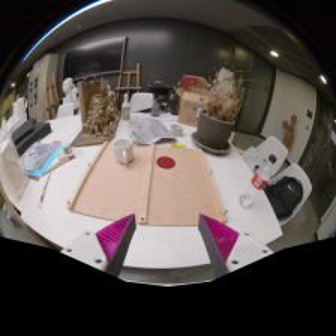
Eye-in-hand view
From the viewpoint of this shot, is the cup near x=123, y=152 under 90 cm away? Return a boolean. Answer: True
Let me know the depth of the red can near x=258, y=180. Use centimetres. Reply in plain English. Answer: The red can near x=258, y=180 is at a depth of 37.0 cm.
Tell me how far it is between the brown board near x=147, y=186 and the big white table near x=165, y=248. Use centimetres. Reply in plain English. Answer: Straight-line distance, the brown board near x=147, y=186 to the big white table near x=165, y=248: 22.5 cm.
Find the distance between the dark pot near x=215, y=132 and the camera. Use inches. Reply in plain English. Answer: The depth of the dark pot near x=215, y=132 is 26.0 in.
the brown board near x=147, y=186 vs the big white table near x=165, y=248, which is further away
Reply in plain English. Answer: Comparing the brown board near x=147, y=186 with the big white table near x=165, y=248, the object at greater depth is the brown board.
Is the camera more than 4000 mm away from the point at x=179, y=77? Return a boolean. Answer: False
